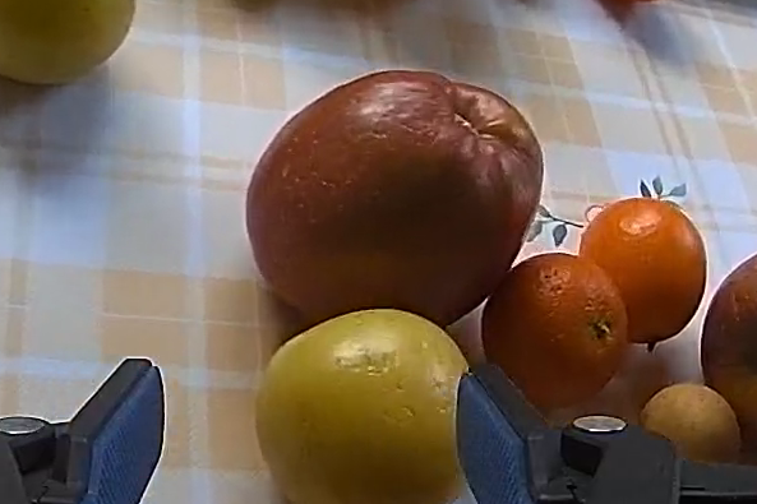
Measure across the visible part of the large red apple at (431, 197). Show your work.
Real span ≈ 6.6 cm
Edge pixels: (248, 190), (538, 202)
Span in the image = √((538 − 248)² + (202 − 190)²) = 290 px
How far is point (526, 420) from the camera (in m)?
0.118
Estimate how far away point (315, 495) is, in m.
0.181
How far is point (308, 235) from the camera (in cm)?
20.5
